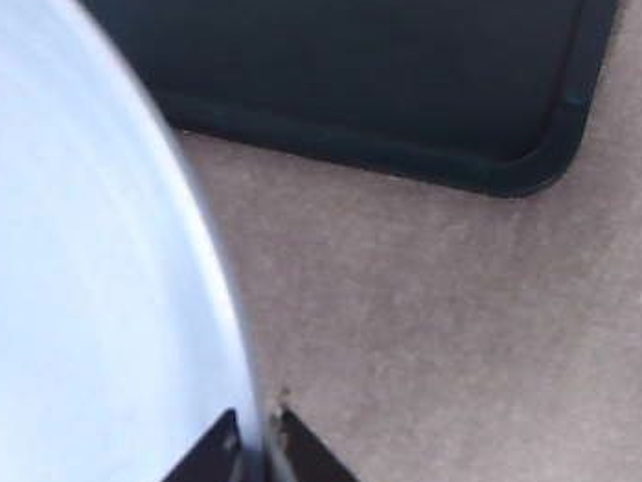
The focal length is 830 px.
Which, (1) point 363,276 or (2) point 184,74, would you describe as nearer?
(1) point 363,276

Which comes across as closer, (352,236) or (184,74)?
(352,236)

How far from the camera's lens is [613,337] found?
1.001 ft

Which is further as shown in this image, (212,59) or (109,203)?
(212,59)

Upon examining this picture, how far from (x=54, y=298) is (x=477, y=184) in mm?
196

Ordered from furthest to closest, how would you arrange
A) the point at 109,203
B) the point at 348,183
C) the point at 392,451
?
the point at 348,183, the point at 392,451, the point at 109,203

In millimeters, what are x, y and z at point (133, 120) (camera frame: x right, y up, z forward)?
(-28, 18, 124)

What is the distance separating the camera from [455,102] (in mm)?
328

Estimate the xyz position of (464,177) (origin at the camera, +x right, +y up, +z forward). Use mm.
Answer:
(54, 24, 320)

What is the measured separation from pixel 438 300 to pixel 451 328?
11 millimetres

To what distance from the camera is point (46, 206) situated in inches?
6.06

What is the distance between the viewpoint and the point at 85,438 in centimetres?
16.5

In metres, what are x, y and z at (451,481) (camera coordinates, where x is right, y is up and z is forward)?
(0.047, -0.088, 0.304)

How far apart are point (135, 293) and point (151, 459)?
3.3cm

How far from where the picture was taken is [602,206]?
12.38 inches

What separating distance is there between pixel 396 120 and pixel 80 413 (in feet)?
0.660

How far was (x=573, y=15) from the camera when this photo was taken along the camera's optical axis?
32.5 cm

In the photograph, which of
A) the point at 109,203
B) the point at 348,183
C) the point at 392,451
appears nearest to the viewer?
the point at 109,203

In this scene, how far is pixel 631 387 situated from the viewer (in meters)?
0.301

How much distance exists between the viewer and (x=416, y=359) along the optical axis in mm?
315

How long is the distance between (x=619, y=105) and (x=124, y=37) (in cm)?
20.3

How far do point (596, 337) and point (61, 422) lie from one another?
8.12 inches

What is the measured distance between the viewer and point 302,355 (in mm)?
323
